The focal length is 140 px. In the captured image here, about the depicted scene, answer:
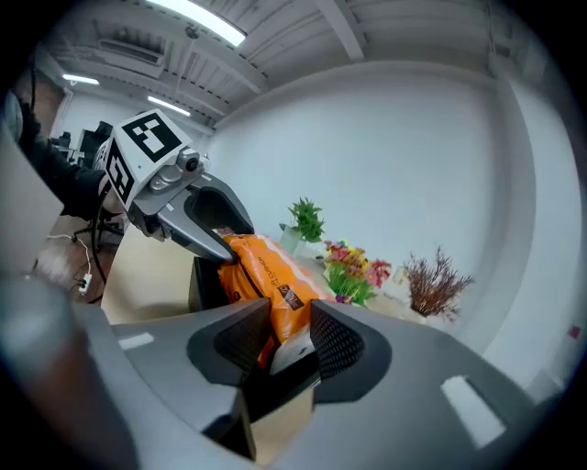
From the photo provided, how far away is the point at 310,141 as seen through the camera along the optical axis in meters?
1.194

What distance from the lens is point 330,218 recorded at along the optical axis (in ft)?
3.398

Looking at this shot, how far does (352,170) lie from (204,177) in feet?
3.412

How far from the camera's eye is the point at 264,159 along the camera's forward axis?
1.598 m

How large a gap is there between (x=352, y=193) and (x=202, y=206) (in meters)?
0.978

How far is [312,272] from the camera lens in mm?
581

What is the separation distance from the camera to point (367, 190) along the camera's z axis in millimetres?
872

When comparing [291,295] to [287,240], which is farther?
[287,240]

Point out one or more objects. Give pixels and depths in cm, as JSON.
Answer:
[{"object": "pack", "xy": [269, 267], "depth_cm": 13.1}]

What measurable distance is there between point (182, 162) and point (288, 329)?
20.0 cm

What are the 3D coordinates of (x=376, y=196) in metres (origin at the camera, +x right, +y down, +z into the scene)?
(0.557, -0.240, 0.831)

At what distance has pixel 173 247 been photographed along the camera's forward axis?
1.129 ft

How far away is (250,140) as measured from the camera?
1.847 metres

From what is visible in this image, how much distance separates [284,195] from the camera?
133.7cm

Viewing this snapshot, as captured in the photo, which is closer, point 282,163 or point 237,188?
point 282,163

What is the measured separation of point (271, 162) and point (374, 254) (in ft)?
4.710

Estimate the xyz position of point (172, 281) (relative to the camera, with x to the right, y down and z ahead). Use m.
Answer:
(-0.257, 0.104, 0.231)

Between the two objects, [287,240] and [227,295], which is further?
[287,240]
